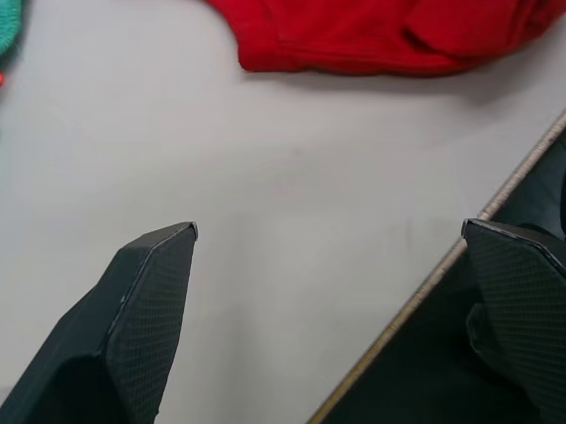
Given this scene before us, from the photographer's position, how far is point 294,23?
0.175 m

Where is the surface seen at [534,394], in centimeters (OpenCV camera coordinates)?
(4.6, 3.3, 7.1)

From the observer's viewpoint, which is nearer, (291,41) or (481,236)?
(481,236)

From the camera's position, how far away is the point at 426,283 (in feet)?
0.385

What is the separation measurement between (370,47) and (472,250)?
94 mm

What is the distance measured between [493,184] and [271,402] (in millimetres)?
96

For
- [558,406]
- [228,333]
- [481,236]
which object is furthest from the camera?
[228,333]

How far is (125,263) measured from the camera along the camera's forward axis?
0.071 m

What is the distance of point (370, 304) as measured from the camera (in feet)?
0.392

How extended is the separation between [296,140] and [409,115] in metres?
0.043

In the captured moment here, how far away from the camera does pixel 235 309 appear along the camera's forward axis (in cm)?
13.0

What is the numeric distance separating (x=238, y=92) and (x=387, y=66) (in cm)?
6.6

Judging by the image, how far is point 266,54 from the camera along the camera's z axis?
17.1 cm

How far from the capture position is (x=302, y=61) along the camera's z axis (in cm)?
16.3

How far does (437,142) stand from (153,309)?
10.6cm

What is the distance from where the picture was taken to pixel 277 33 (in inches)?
6.91

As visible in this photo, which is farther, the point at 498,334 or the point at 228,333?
the point at 228,333

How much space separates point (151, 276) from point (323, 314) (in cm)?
6.7

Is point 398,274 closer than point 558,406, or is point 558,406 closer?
point 558,406

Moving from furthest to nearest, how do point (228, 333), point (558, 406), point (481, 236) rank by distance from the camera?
point (228, 333) > point (481, 236) > point (558, 406)

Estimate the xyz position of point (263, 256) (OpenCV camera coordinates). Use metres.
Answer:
(-0.007, 0.015, 0.135)

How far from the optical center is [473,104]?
0.435 ft

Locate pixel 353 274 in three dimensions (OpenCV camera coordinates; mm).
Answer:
(22, 20, 124)
